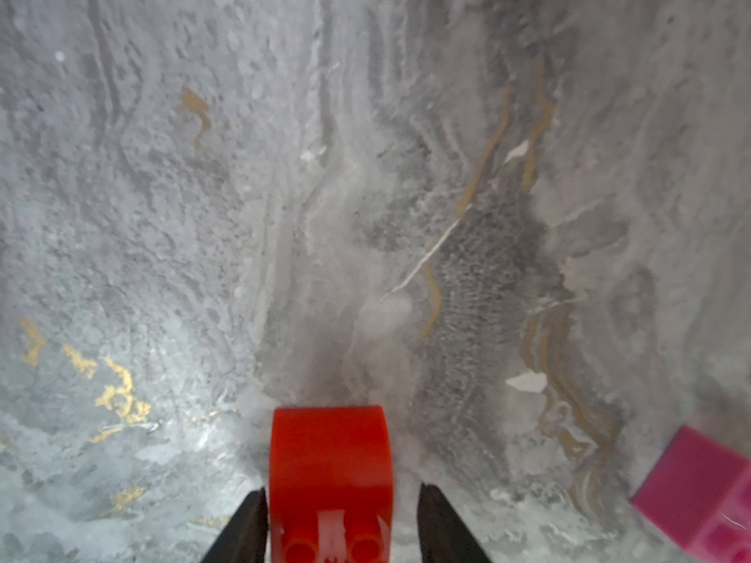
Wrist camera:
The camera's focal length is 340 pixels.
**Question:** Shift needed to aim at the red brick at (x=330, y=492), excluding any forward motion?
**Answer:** 0.3 centimetres to the left and 1.6 centimetres up

